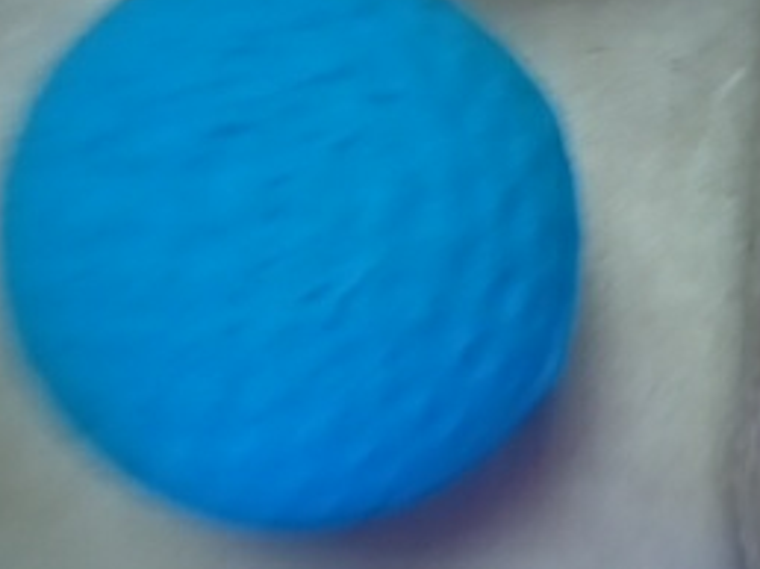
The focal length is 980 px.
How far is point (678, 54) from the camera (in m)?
0.088
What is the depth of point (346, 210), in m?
0.061
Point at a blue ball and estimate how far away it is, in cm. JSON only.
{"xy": [290, 240], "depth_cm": 6.1}
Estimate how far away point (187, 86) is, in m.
0.062
